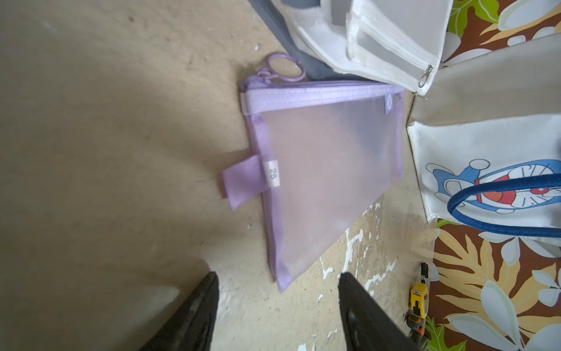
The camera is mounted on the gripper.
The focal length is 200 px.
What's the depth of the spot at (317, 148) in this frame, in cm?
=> It's 14.7 centimeters away.
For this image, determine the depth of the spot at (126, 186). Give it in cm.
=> Estimated at 7.1 centimeters.
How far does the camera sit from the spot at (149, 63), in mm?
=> Approximately 74 millimeters.
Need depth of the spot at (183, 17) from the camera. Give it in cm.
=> Maybe 8.1 centimeters.
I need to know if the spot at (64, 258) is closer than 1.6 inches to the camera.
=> No.
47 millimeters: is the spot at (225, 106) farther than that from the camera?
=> Yes.
